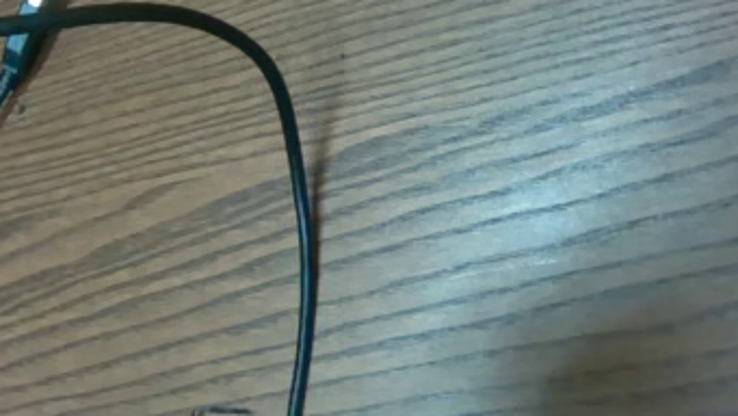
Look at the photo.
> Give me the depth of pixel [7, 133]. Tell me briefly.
Measured from the camera, pixel [7, 133] is 287 mm away.
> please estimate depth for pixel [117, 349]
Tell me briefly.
The range from the camera to pixel [117, 349] is 263 mm.
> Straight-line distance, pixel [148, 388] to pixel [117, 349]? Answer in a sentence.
In the real scene, pixel [148, 388] and pixel [117, 349] are separated by 20 mm, point to point.
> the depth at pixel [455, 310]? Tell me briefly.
Judging by eye, pixel [455, 310] is 227 mm from the camera.
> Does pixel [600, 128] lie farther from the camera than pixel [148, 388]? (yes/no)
no
